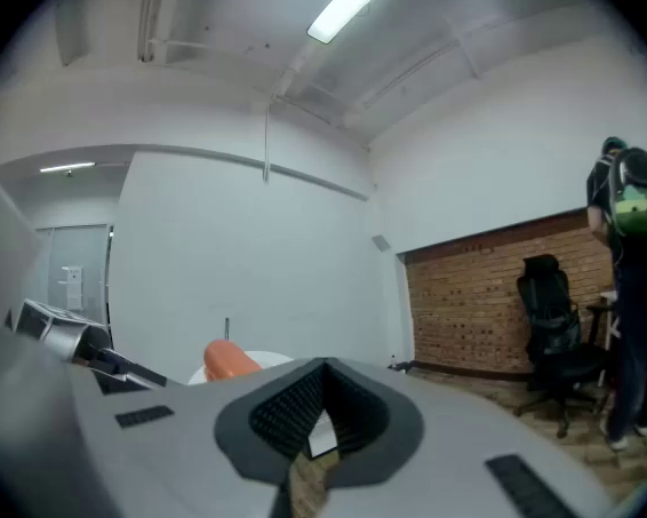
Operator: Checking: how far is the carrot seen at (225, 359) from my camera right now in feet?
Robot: I'd estimate 0.5 feet.
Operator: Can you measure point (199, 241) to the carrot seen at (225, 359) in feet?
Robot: It comes to 3.5 feet.
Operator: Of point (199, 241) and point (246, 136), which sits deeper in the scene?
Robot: Point (246, 136) is further away.
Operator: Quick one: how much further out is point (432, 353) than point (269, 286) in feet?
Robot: by 1.4 feet
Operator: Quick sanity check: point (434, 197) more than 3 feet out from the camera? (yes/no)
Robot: yes
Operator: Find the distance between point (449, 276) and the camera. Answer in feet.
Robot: Depth: 5.0 feet.
